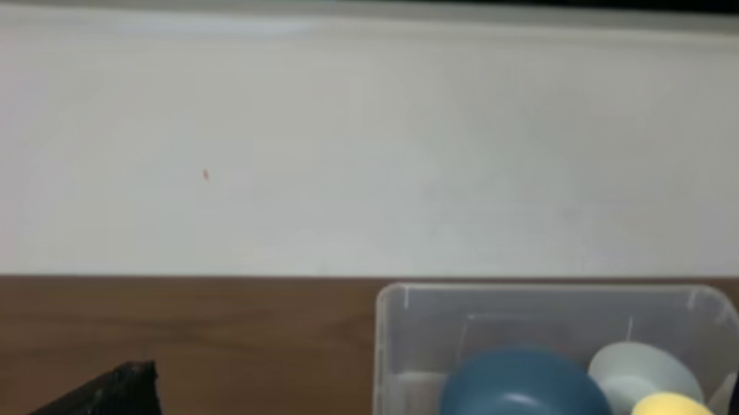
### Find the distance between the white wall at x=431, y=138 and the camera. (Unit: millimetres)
The white wall at x=431, y=138 sits about 720 mm away.

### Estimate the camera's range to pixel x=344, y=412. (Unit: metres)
I'd say 0.687 m.

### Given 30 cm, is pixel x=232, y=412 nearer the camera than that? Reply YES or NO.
NO.

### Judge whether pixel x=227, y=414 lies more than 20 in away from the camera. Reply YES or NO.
YES.

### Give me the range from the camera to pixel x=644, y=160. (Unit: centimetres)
It's roughly 72.9 cm from the lens.

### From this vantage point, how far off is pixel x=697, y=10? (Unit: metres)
Approximately 0.693 m.

